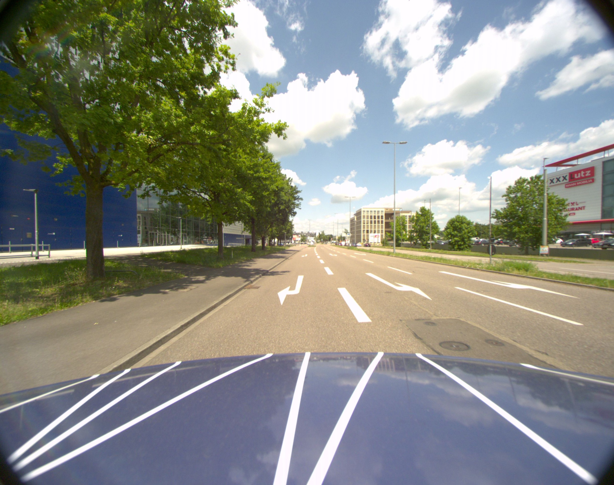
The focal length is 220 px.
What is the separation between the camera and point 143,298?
251 inches

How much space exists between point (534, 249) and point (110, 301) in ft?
133

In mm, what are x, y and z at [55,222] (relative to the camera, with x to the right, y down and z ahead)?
(-23588, -2098, 20143)

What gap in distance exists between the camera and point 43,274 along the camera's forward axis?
8.86 m

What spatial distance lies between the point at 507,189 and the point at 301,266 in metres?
31.5

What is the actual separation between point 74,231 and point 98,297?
23.6m

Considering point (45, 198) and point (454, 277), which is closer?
point (454, 277)

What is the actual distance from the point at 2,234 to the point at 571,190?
124 metres

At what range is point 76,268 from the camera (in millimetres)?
10295

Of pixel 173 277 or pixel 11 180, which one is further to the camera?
pixel 11 180

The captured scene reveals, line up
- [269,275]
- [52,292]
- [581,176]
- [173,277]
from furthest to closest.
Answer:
[581,176]
[269,275]
[173,277]
[52,292]

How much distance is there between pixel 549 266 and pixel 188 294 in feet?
75.1

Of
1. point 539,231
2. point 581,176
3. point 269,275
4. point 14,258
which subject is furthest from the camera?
point 581,176

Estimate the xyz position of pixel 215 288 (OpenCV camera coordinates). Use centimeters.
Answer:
(-332, 157, 774)

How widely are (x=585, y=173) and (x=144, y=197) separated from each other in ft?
369

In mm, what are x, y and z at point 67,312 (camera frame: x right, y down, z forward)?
(-5462, 1533, 4902)

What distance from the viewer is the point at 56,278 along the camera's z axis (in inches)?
321

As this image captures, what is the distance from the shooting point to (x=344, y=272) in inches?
467

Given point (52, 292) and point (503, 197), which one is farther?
point (503, 197)

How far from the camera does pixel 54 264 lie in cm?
1185

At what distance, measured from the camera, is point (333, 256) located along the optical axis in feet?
82.8

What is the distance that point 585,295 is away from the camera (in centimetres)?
601

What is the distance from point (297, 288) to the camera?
8025 millimetres
